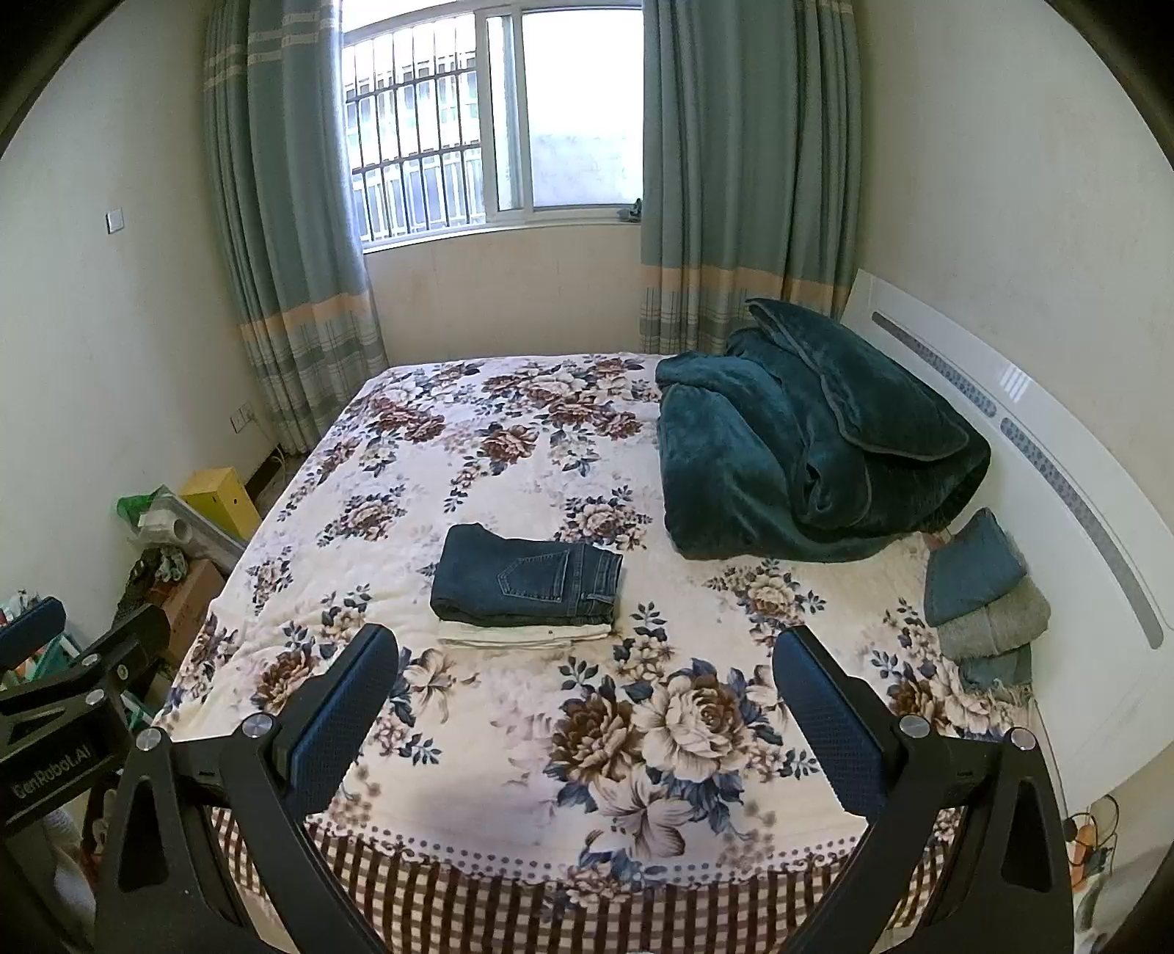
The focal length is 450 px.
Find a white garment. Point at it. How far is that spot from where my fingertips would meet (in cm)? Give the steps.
Where the fingertips would meet: at (585, 623), depth ≈ 12.9 cm
White garment: at (525, 632), depth ≈ 70.8 cm
Ahead = object depth − fingertip depth = 70.8 − 12.9 = 57.9 cm
Right of the fingertips ≈ -9.4 cm
Down from the fingertips ≈ 18.1 cm
Distance = √(ahead² + right² + down²) = √(57.9² + (-9.4)² + 18.1²) = 61.4 cm
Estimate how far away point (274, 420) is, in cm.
180.1
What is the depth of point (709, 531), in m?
0.822
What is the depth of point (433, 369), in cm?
154.0
